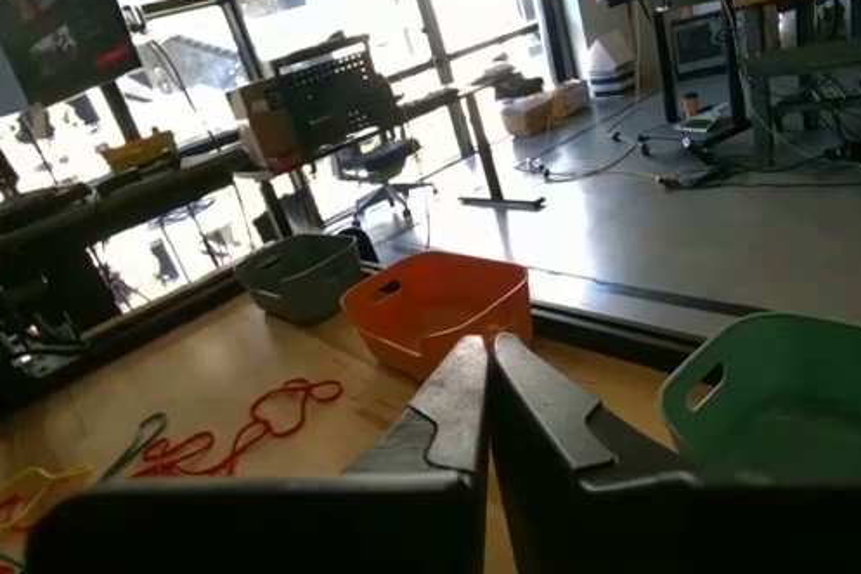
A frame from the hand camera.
(1) fingertips to the right of the green basket located at (842, 403)? Reply YES or NO.
Solution: NO.
(2) Measured directly from the gripper's fingertips, is the orange basket located at (442, 297) at most 20 centimeters away? Reply YES or NO.
Solution: NO.
(3) If the gripper moves 20 centimeters straight forward, do its fingertips undershoot the position level with the green basket located at (842, 403)? Reply YES or NO.
Solution: NO.
(4) The orange basket located at (442, 297) won't move. To reach it, does the green basket located at (842, 403) go up or down in the image?
Solution: up
